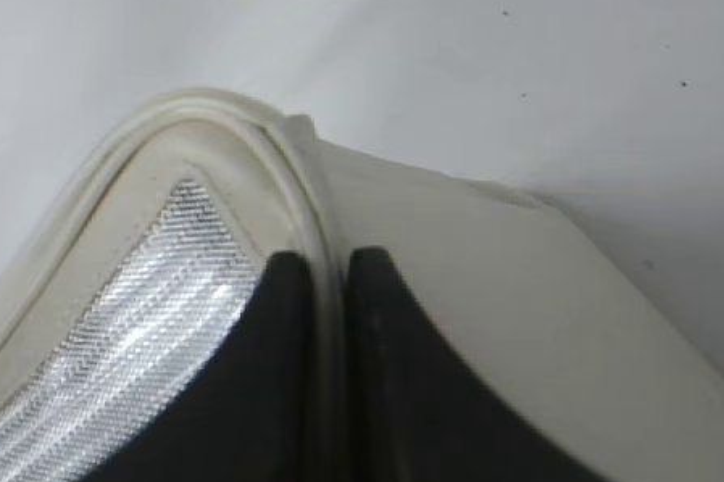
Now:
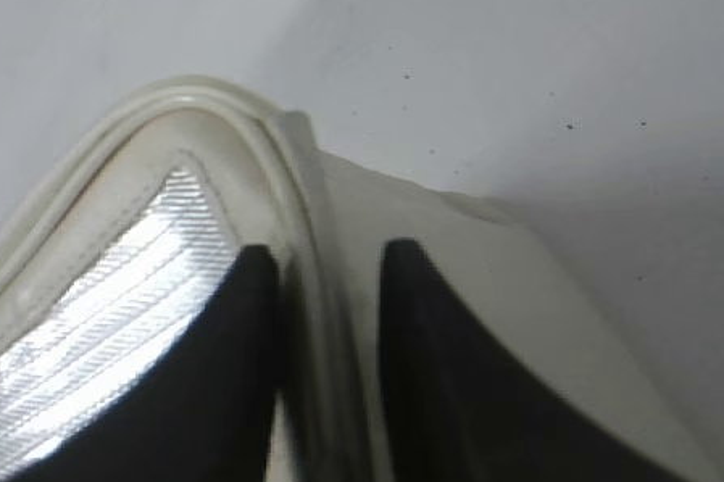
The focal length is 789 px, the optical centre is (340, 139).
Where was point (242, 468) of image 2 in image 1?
on the gripper
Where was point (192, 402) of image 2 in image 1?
on the gripper
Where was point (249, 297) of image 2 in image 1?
on the gripper
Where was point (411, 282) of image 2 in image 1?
on the gripper
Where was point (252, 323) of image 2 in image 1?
on the gripper
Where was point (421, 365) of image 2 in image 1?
on the gripper
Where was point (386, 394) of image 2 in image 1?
on the gripper
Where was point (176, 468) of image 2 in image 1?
on the gripper
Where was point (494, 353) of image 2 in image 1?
on the gripper
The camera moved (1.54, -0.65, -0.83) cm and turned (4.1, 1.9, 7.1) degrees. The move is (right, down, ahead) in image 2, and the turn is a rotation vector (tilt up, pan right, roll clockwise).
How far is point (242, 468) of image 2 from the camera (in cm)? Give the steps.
Match in image 1: it moves with the camera, so can't triangulate
Depth by eye ≈ 7.9 cm
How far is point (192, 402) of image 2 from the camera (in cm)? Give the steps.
Match in image 1: it moves with the camera, so can't triangulate
Depth by eye ≈ 7.7 cm
